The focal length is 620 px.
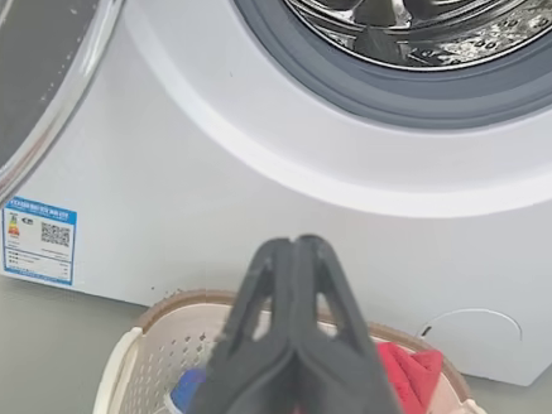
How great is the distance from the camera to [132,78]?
488 mm

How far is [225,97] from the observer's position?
514 mm

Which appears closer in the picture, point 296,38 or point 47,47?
point 47,47

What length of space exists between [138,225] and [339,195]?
191 mm

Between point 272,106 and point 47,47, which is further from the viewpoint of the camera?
point 272,106

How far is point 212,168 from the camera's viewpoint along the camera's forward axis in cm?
54.0

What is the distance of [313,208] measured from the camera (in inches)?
21.99

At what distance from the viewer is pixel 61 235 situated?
0.610 metres

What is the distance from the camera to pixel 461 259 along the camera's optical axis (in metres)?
0.585

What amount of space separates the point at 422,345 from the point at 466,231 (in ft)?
0.371

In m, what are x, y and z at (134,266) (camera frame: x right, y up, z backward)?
(-0.141, -0.060, -0.630)

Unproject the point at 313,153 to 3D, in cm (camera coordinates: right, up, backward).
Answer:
(3.3, 4.7, -53.8)

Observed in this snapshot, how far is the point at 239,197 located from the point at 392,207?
138 millimetres

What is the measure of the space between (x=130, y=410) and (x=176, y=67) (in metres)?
0.274

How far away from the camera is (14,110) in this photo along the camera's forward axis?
347mm

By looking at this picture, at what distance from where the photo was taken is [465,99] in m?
0.497

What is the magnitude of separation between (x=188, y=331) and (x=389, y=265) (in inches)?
7.84

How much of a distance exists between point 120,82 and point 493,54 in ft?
1.006

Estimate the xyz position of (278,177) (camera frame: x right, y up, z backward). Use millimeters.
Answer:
(2, 26, -541)

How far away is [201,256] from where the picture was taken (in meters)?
0.612
